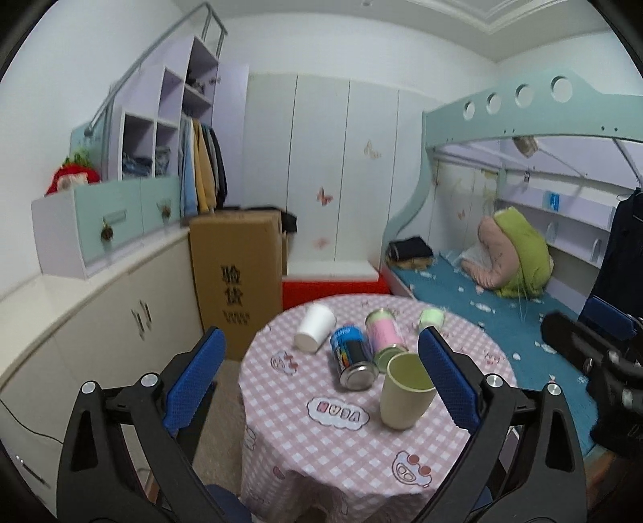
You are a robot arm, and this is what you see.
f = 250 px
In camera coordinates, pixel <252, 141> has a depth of 160.9 cm.
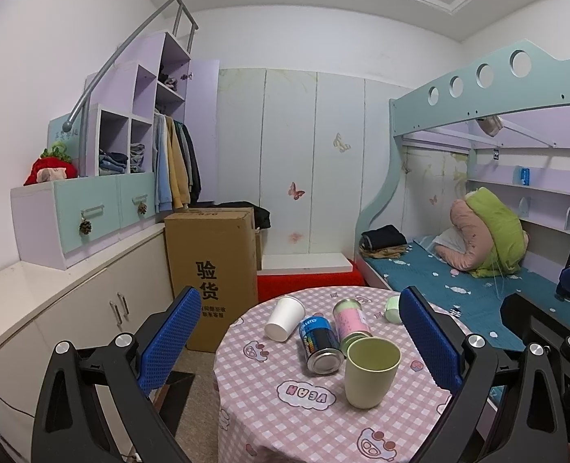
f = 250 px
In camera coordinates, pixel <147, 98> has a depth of 112.3 cm.
